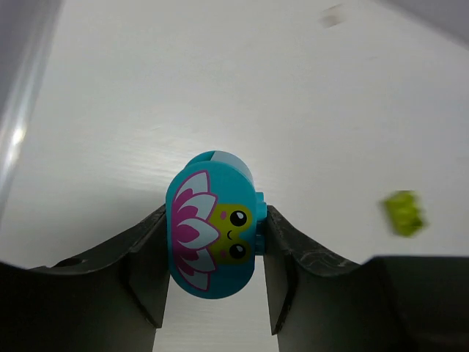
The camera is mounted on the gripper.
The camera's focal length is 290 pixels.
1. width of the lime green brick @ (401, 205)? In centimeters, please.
It measures about 3.5 cm.
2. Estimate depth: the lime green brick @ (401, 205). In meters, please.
Its depth is about 0.328 m.
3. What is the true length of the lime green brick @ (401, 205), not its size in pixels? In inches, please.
Probably 2.1 in.
